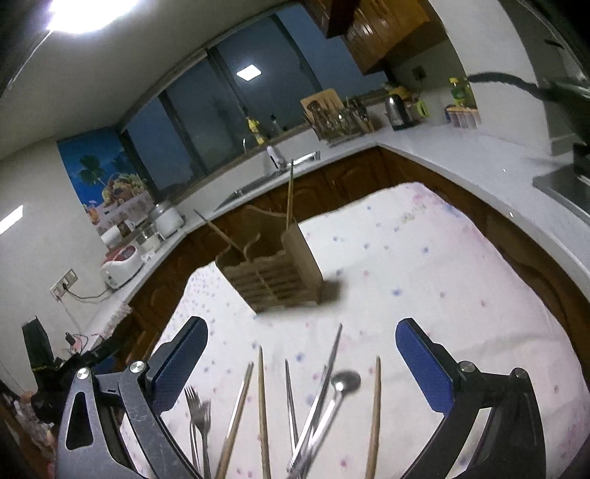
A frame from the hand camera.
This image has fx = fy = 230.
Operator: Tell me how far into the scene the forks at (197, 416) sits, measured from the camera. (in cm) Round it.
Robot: ~27 cm
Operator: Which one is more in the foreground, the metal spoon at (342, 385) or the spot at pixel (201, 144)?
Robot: the metal spoon at (342, 385)
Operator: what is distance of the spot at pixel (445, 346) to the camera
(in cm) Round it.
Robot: ~21 cm
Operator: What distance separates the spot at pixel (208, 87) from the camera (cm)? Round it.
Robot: ~158 cm
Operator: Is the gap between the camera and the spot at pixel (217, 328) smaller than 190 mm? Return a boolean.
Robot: false
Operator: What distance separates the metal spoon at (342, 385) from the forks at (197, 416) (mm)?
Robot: ~244 mm
